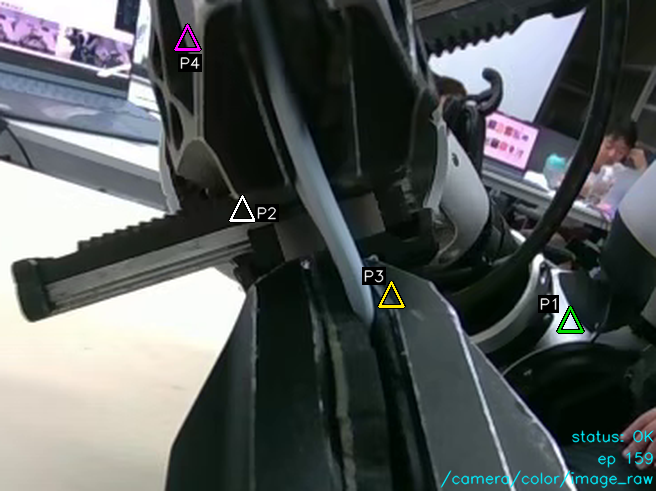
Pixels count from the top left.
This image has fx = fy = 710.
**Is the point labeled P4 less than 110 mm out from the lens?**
Yep.

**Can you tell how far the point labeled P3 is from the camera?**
~74 mm.

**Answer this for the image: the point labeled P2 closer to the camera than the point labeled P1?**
Yep.

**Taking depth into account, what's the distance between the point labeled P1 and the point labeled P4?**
~265 mm.

